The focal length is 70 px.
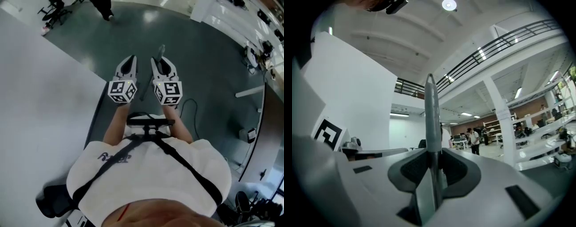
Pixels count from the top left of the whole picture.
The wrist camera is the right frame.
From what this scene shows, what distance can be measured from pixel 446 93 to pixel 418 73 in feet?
12.102

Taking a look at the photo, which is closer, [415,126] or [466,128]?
[415,126]

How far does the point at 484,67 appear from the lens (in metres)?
1.317

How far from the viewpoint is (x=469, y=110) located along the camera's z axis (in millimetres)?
4284

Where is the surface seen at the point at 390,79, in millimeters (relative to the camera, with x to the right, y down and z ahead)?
(-612, -478, 742)

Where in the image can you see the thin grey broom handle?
(431, 110)

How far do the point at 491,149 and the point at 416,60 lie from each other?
7.471 m

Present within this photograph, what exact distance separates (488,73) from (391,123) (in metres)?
4.068

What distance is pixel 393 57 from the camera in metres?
3.012

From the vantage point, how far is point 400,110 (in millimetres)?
3064

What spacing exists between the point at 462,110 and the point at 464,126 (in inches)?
105.13

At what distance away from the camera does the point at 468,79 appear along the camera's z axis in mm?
1753

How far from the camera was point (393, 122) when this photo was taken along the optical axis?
2882 mm

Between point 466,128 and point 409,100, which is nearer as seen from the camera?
point 409,100

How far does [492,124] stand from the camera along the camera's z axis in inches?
186.64

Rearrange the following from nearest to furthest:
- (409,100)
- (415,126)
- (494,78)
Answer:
1. (494,78)
2. (409,100)
3. (415,126)

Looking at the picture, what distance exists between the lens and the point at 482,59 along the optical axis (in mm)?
1721

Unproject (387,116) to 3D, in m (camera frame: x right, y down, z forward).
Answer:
(-0.511, 0.021, 0.609)
